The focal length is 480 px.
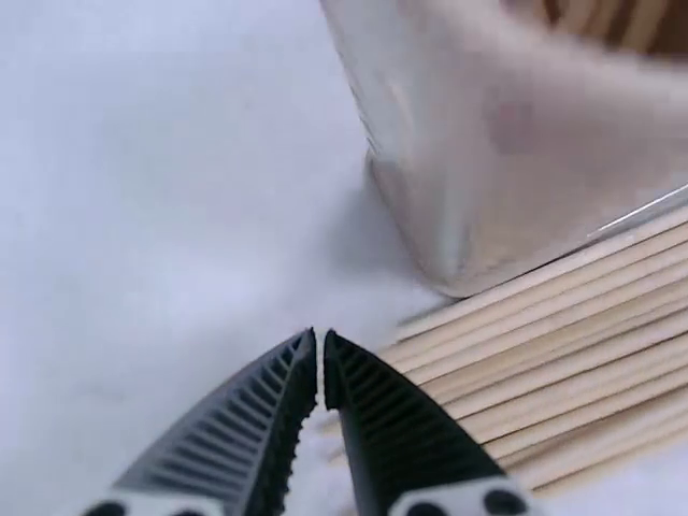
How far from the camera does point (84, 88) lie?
9.21 inches

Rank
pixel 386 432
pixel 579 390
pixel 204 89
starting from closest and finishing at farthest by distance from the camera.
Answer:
pixel 386 432, pixel 579 390, pixel 204 89

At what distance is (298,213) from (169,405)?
0.094m

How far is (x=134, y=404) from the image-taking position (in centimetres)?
20.0

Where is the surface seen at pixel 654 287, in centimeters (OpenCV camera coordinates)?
(11.0, 1.0, 17.3)

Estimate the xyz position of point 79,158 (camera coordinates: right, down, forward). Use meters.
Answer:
(-0.124, -0.047, 0.227)

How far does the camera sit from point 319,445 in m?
0.185

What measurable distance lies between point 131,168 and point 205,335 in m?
0.086

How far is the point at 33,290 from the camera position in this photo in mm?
218

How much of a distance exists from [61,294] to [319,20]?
168 millimetres

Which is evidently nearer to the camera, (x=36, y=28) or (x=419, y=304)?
(x=419, y=304)

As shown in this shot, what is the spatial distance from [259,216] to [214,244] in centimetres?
2.3

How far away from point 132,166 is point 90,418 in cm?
11.1

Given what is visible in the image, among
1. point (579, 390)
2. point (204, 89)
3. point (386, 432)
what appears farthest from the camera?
point (204, 89)

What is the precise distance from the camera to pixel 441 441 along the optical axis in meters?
0.090

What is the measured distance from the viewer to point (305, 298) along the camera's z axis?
19.7cm

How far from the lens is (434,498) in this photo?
76 millimetres

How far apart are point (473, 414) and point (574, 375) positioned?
0.125 feet

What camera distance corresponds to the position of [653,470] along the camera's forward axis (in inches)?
6.49

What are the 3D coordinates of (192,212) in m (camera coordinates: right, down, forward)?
(-0.066, -0.021, 0.212)

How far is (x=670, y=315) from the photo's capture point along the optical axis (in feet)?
0.560

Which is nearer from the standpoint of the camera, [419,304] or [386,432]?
[386,432]

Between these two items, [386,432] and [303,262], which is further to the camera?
[303,262]
